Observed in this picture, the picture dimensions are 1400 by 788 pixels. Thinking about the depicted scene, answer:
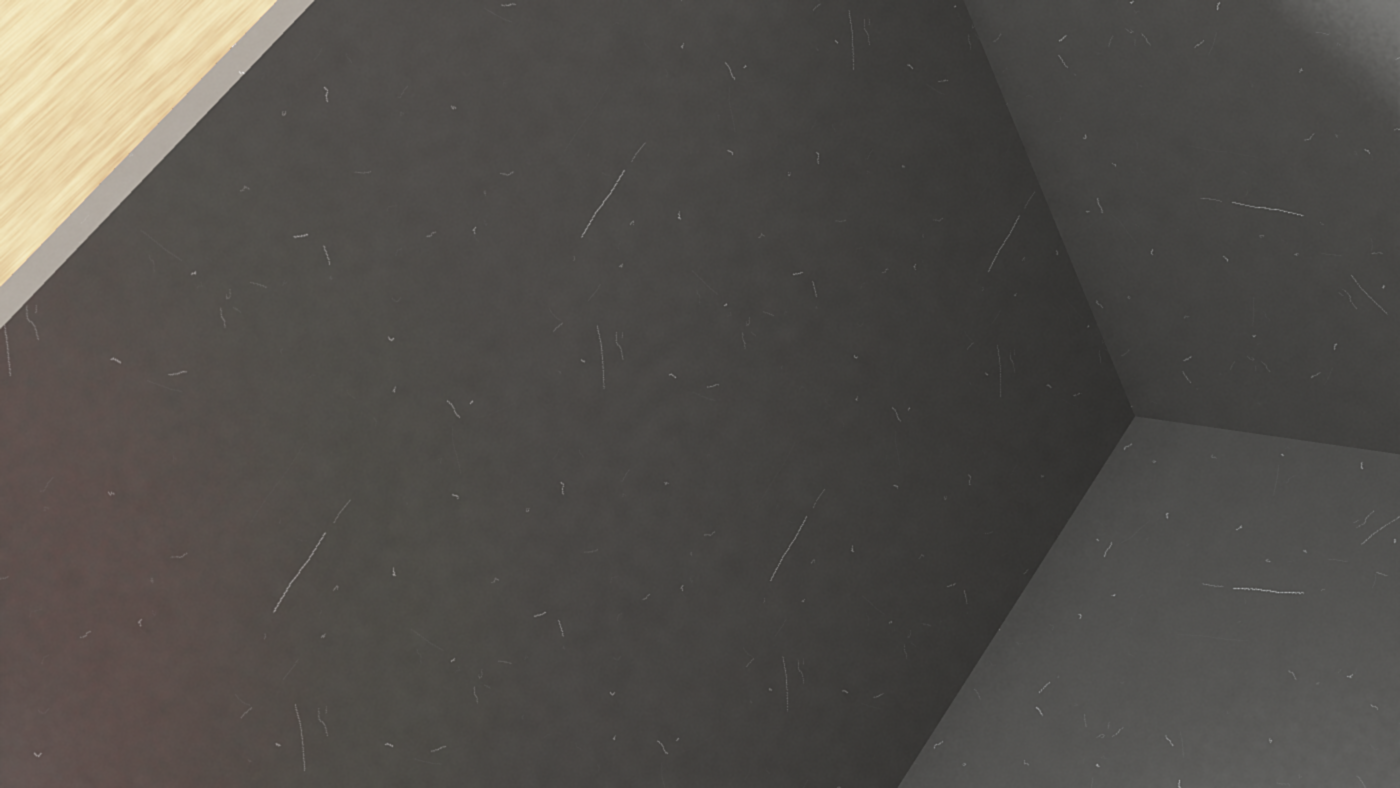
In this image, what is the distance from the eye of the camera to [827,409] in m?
0.513

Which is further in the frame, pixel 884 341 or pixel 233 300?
pixel 884 341

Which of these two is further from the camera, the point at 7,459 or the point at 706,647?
the point at 706,647

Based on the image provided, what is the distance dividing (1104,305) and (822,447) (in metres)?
0.093

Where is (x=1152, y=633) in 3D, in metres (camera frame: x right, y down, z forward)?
(0.091, 0.048, 0.549)

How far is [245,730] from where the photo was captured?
41.2 centimetres

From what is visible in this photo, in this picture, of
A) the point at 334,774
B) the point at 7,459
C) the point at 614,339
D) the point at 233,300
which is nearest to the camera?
the point at 7,459

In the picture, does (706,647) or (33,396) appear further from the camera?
(706,647)

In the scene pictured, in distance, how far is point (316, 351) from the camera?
41.4cm

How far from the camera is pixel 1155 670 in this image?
541 millimetres

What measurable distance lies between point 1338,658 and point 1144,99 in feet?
0.372

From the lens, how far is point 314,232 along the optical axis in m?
0.411

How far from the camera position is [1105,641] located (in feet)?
1.812

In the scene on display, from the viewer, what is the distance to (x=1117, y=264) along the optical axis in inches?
22.18

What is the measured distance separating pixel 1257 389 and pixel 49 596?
0.280 metres

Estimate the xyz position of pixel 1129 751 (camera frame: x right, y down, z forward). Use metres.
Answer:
(0.083, 0.069, 0.528)

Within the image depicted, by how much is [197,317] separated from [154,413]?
15 mm

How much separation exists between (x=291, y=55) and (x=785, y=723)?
0.175 metres

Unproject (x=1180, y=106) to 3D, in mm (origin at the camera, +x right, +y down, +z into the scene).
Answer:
(91, -55, 519)

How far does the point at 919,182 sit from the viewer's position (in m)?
0.527

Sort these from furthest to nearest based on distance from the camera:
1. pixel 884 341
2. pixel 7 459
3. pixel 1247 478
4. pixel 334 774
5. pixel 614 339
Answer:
pixel 1247 478 → pixel 884 341 → pixel 614 339 → pixel 334 774 → pixel 7 459

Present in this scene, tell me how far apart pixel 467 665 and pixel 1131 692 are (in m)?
0.155

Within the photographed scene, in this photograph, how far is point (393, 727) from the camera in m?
0.436
